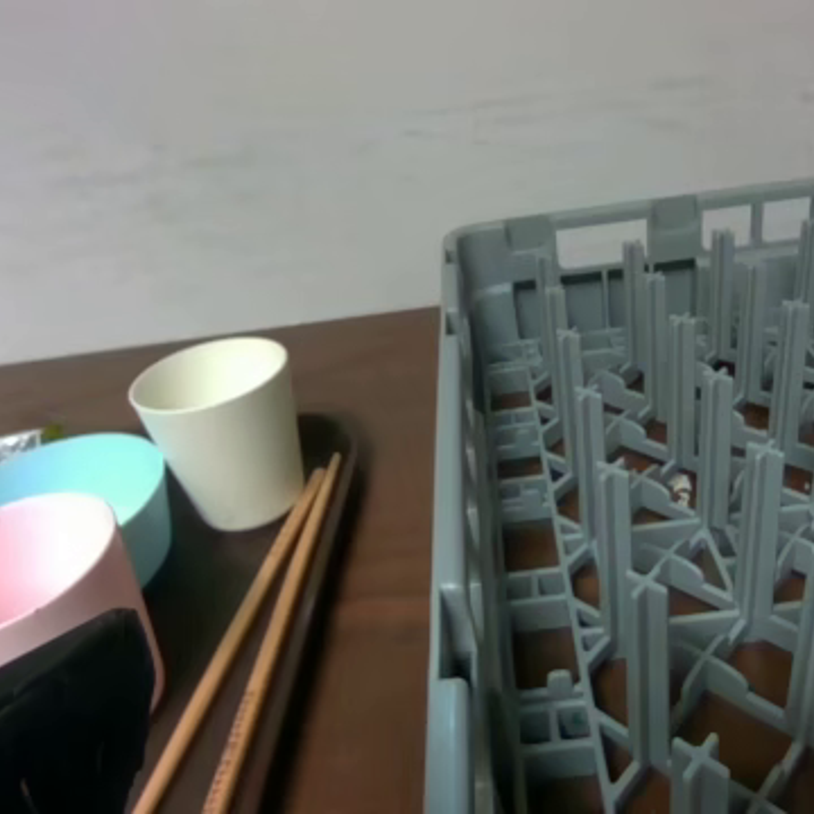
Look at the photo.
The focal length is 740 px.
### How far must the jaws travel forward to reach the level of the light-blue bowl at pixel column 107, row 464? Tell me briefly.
Approx. 26.5 centimetres.

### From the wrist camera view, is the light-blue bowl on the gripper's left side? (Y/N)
Y.

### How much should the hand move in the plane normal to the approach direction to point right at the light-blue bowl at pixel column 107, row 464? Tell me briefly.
You'd move 20.7 centimetres left and 11.9 centimetres down.

